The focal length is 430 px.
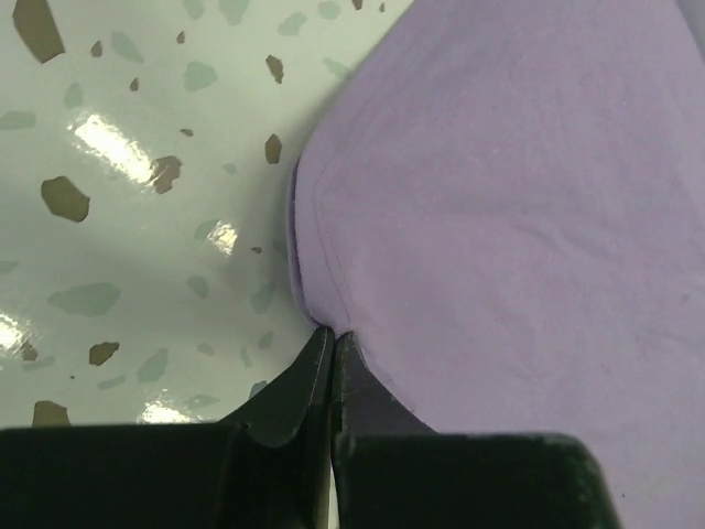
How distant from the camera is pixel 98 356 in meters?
0.18

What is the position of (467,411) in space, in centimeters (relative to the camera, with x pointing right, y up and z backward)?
(7.0, -9.2, -27.6)

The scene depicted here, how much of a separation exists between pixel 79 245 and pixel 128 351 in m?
0.05

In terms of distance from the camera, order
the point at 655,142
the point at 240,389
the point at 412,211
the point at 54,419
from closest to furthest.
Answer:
the point at 54,419 < the point at 240,389 < the point at 412,211 < the point at 655,142

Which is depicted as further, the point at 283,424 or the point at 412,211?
the point at 412,211

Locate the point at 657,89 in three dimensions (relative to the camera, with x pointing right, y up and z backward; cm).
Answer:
(21.9, 13.1, -31.2)

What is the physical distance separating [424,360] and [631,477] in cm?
26.0

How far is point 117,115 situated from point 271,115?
6.5 centimetres

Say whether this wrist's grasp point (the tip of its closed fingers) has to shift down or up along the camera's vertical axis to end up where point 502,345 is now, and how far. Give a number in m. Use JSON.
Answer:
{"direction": "down", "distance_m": 0.026}

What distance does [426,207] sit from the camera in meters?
0.24

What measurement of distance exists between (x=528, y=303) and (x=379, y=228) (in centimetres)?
12.4

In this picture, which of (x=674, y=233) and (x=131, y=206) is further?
(x=674, y=233)

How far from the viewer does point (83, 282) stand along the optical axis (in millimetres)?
175

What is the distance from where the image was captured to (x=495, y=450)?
33 mm

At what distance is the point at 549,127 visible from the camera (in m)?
0.27

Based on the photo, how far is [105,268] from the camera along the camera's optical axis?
178 mm

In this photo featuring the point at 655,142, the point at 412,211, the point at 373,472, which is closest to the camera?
the point at 373,472

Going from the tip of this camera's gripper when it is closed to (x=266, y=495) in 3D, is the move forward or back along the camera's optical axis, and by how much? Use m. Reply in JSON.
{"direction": "back", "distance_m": 0.100}

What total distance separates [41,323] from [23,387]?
0.086 feet

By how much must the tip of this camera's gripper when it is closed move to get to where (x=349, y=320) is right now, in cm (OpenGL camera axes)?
(0.3, -0.3, -8.1)

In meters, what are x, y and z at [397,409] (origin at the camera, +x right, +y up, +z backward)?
(0.007, -0.027, -0.082)

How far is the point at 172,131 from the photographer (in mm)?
185

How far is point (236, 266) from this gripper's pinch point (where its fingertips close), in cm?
7.8

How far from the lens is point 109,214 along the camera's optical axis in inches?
6.98

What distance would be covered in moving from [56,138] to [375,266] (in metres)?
0.15

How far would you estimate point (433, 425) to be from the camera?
0.871 ft

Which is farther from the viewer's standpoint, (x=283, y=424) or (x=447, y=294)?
(x=447, y=294)
